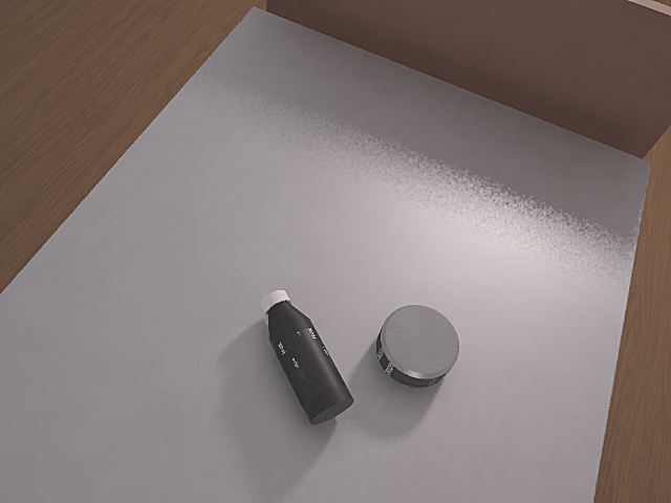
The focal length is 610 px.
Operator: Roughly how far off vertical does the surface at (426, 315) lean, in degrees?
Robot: About 90 deg.
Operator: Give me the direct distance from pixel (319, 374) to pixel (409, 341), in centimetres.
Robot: About 10.7 cm.
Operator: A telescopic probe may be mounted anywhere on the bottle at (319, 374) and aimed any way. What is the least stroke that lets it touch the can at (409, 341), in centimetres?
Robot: About 5.2 cm.
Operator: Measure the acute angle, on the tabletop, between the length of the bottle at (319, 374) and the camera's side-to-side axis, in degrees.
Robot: About 62 deg.
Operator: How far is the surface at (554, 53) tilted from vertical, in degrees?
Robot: About 0 deg.
